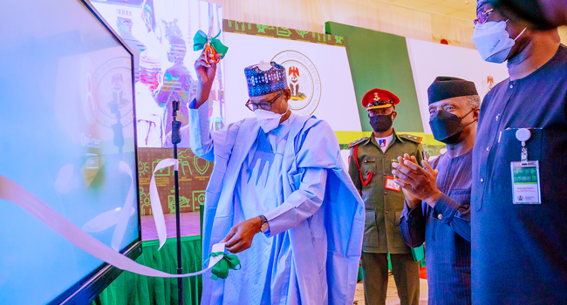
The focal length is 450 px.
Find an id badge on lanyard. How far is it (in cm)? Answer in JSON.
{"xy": [525, 174], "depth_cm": 94.2}
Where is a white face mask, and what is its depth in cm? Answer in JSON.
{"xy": [493, 41], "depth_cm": 104.4}
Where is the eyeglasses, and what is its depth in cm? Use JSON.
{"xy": [262, 104], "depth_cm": 157.9}
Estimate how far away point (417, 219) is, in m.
1.390
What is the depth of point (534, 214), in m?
0.930
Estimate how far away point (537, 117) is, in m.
0.941
